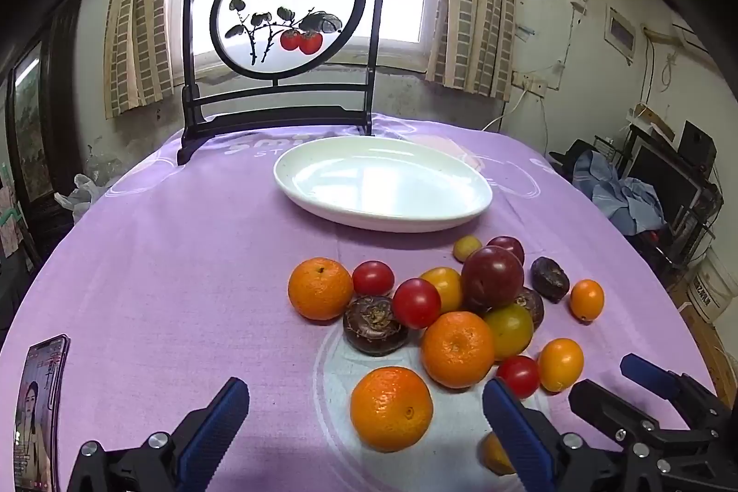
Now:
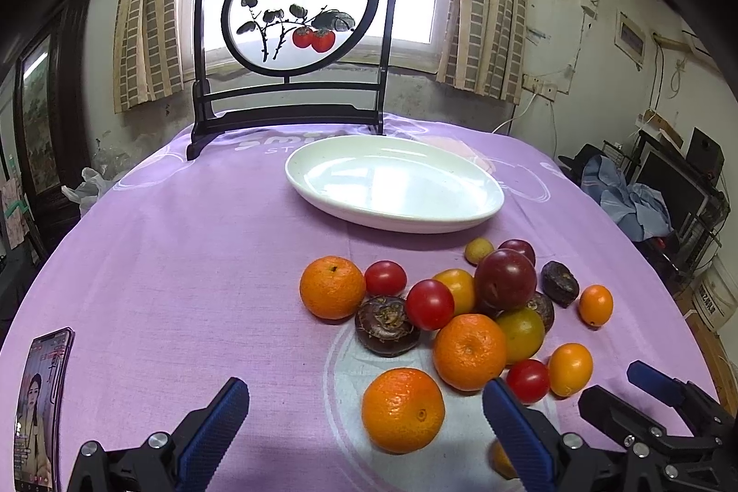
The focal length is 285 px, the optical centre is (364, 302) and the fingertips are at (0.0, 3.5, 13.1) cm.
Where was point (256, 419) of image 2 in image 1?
[249, 420]
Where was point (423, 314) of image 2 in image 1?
[410, 313]
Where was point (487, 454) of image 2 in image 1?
[477, 451]
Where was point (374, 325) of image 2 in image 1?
[362, 325]
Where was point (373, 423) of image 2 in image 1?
[361, 421]
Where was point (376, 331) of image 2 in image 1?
[364, 331]
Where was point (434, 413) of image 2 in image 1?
[422, 411]
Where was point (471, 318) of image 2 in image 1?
[458, 316]
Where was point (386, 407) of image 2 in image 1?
[373, 405]
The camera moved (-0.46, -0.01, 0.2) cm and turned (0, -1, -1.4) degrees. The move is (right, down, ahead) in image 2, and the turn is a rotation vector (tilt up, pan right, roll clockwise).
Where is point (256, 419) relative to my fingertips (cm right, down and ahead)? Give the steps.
In image 1: (249, 420)
Lens distortion: too large to triangulate
Estimated depth ≈ 14.2 cm
Right of the camera ≈ -6.0 cm
Down from the camera ≈ 6.6 cm
From the fingertips = (right, down, depth) - fingertips = (-6.0, 6.6, 14.2) - (0.0, 3.5, 13.1) = (-6.0, 3.1, 1.1) cm
Would the fingertips close on that exact spot? no
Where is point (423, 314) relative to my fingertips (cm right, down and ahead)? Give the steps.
In image 1: (410, 313)
Lens distortion: small
With the camera's turn undone = (410, 313) rotated by (0, 1, 1.4) degrees = (415, 314)
Parallax in x = 415 - 423 = -8 px, too small to triangulate
Estimated depth ≈ 15.9 cm
Right of the camera = (x - centre x) * depth / focal length = (423 - 364) * 15.9 / 285 = 3.3 cm
Down from the camera = (y - centre y) * depth / focal length = (314 - 302) * 15.9 / 285 = 0.7 cm
From the fingertips = (right, down, depth) - fingertips = (3.3, 0.7, 15.9) - (0.0, 3.5, 13.1) = (3.3, -2.8, 2.8) cm
Would the fingertips close on that exact spot? no
